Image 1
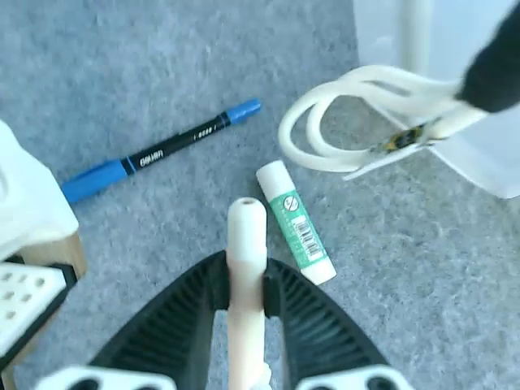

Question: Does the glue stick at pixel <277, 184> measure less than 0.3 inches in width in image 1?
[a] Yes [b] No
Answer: [b]

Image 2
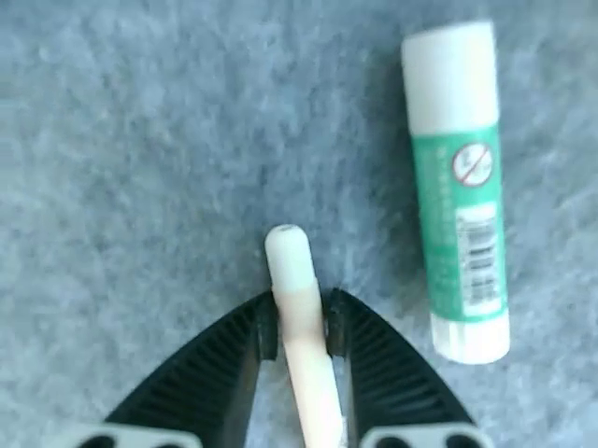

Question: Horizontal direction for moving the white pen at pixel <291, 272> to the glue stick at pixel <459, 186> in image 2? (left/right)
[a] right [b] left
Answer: [a]

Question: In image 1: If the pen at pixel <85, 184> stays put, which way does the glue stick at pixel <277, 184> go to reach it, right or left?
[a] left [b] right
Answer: [a]

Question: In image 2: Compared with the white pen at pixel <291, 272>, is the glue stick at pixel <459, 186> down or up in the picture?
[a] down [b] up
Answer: [b]

